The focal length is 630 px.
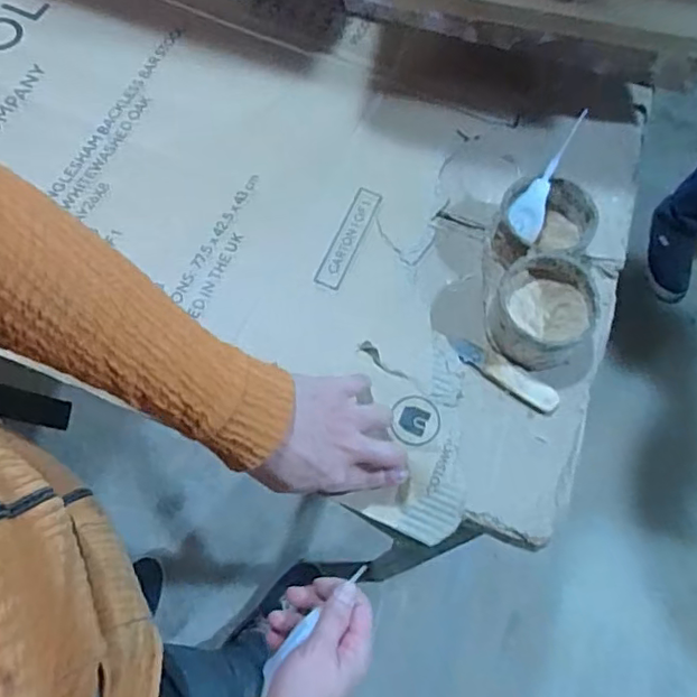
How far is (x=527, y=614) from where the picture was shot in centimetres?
127.4

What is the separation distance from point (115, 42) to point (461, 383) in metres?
0.481

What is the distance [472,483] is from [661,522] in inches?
40.96

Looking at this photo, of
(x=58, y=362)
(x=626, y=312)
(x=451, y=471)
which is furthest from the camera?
(x=626, y=312)

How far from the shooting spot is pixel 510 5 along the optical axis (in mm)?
550

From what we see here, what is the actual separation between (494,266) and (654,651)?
101.5cm

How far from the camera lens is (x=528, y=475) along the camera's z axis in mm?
500

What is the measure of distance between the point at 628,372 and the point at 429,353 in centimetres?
110.9

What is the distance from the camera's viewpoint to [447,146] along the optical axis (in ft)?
2.027

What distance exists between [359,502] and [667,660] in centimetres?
103.3

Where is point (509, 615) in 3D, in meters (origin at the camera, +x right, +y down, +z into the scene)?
(0.325, 0.540, 1.279)

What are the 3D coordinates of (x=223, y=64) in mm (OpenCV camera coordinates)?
(-127, -288, 641)

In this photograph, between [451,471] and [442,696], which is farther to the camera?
[442,696]

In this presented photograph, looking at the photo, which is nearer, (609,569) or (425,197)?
(425,197)

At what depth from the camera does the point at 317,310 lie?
1.750 ft

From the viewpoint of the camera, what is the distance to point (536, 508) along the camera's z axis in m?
0.485

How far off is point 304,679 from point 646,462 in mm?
1188

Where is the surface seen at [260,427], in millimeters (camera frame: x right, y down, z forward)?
(-55, 50, 397)

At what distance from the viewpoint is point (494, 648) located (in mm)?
1254

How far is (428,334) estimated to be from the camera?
53.2 centimetres

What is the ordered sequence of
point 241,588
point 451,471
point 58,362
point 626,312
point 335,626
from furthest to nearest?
point 626,312 → point 241,588 → point 451,471 → point 335,626 → point 58,362

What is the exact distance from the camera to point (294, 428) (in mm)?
420

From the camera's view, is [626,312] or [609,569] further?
[626,312]
